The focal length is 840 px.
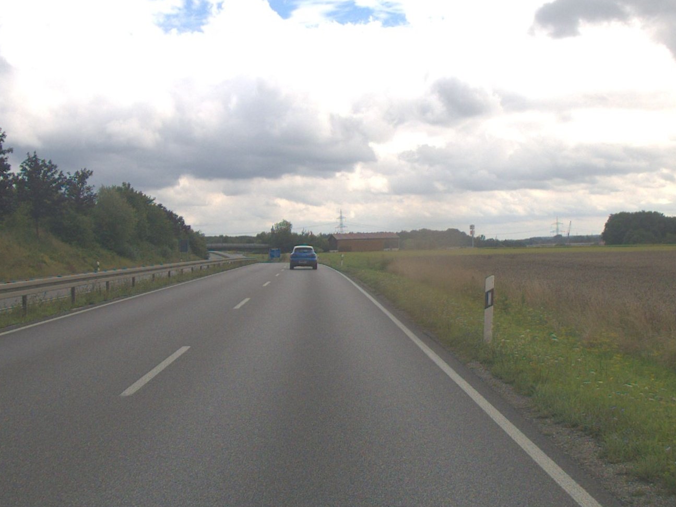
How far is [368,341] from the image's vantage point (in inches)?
528

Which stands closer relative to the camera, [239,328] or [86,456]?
[86,456]

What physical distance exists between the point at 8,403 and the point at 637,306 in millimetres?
12194

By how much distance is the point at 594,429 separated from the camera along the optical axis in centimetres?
702

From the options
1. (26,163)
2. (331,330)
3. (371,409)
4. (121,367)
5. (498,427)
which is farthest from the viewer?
(26,163)

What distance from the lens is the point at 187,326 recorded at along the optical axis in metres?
15.9

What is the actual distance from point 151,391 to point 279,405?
151 cm

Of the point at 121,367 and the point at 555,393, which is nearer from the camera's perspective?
the point at 555,393

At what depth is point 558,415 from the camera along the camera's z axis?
25.1 ft

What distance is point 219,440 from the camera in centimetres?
659

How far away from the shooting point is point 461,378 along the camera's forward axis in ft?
31.5

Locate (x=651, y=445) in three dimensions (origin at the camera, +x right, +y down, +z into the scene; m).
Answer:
(2.31, 1.34, 6.23)

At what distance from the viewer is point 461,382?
368 inches

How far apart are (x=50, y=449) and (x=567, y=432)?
4121mm

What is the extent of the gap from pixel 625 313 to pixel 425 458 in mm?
11468

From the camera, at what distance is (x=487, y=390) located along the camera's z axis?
8.86 m

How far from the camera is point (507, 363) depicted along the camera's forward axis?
1030cm

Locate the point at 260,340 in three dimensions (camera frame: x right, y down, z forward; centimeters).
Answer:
(-121, 130, 1322)

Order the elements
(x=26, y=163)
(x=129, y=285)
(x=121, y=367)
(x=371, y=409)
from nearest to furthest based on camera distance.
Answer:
1. (x=371, y=409)
2. (x=121, y=367)
3. (x=129, y=285)
4. (x=26, y=163)

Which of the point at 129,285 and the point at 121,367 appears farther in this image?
the point at 129,285

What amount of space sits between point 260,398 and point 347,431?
176 centimetres

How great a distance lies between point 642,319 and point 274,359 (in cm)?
725

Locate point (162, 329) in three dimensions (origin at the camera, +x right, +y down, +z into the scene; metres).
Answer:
(-3.18, 1.32, 15.31)
